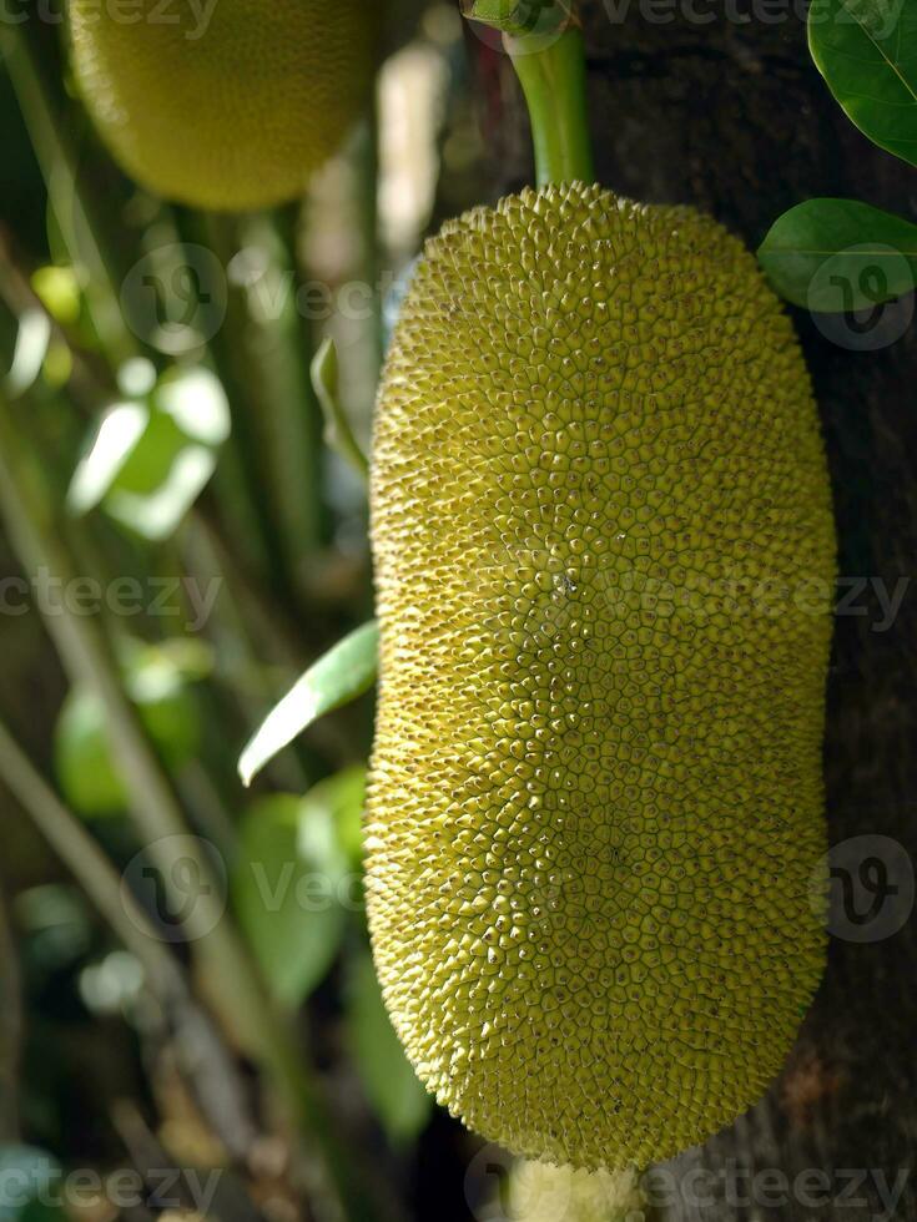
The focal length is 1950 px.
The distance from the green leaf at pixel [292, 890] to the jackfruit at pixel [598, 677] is 36.0 cm.
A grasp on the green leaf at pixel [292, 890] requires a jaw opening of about 5.9 cm.
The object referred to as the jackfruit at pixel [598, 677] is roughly 35.2 cm long.
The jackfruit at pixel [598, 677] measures 16.0 cm across.
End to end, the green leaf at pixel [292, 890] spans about 10.9 cm.
